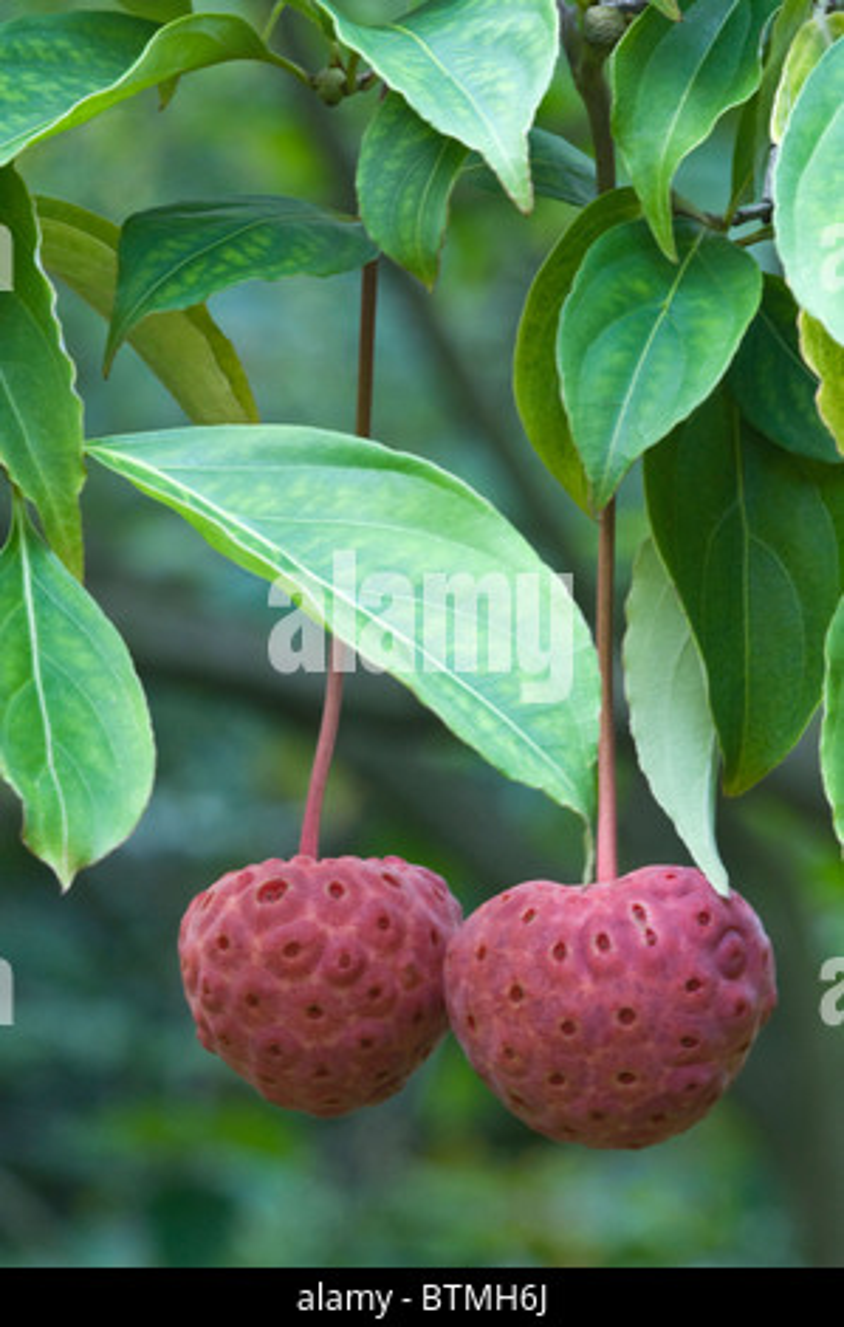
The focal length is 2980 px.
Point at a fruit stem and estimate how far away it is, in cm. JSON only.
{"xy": [334, 645], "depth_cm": 24.0}
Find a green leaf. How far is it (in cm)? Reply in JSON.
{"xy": [396, 577], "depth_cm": 21.0}
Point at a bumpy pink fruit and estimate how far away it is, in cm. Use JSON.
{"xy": [611, 1003], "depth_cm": 22.9}
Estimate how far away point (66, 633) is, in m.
0.218
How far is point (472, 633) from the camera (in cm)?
20.5
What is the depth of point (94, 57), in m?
0.244
